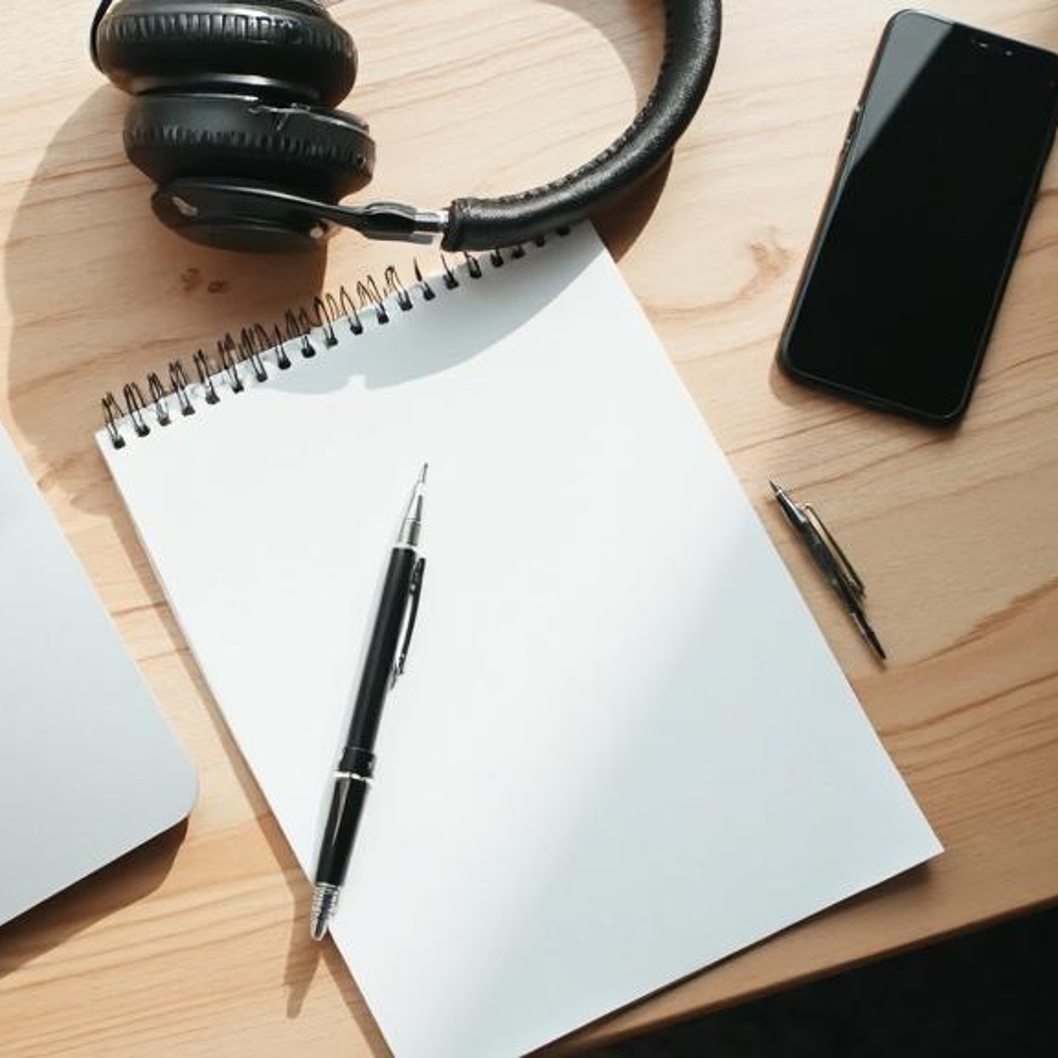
[INFO] the black smartphone @ (926, 215) grip opening: 0.064 m
[INFO] object length the black pen @ (371, 711): 0.150 m
[INFO] length (the headphone ear cup @ (250, 144)): 0.076 m
